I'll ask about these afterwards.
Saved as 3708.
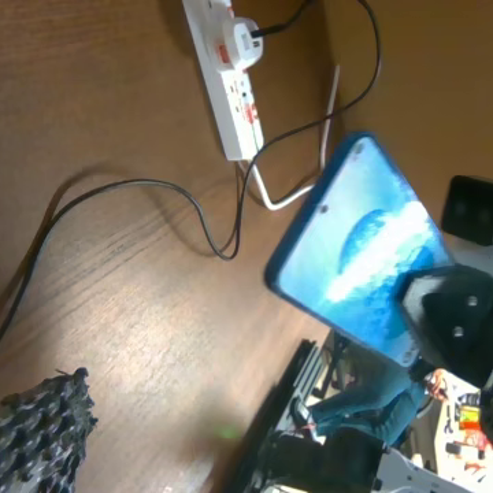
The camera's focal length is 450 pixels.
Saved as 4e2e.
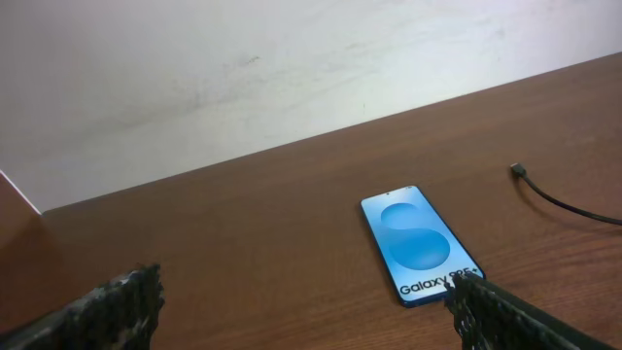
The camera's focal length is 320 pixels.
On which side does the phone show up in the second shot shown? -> right
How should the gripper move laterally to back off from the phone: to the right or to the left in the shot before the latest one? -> left
